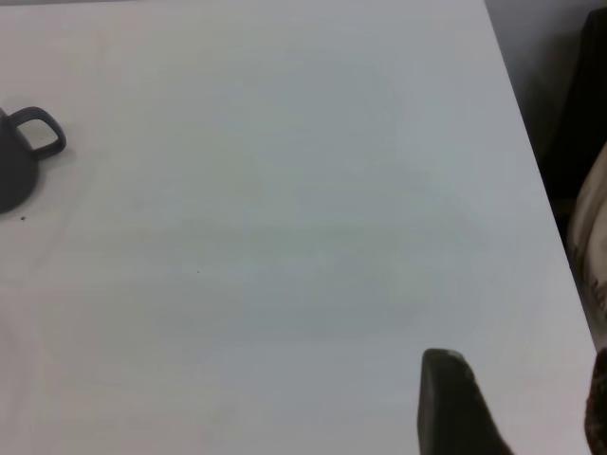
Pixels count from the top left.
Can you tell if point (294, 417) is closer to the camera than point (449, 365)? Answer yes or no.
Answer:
No
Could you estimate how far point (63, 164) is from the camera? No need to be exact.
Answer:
Roughly 591 mm
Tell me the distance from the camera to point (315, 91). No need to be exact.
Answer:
Roughly 638 mm
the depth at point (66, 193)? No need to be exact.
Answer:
Roughly 573 mm
